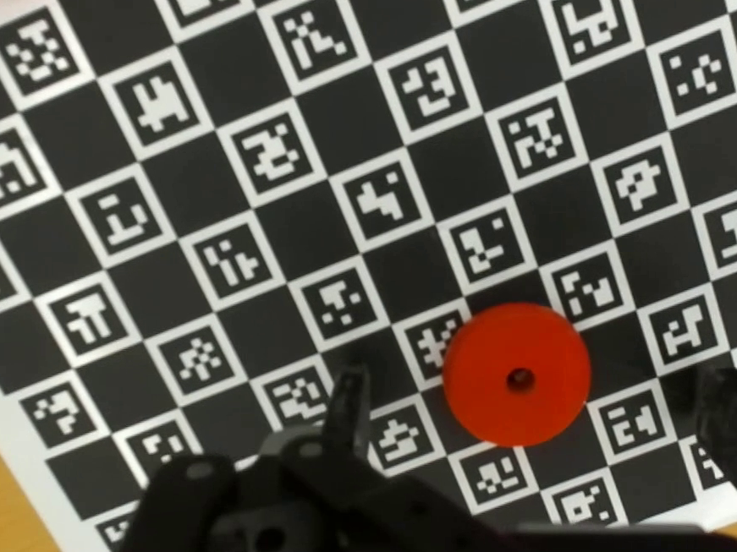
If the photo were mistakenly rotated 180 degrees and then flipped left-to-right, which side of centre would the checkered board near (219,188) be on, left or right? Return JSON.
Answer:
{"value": "left"}
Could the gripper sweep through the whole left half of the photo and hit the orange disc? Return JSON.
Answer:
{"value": "no"}
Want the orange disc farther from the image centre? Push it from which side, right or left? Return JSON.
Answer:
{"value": "left"}
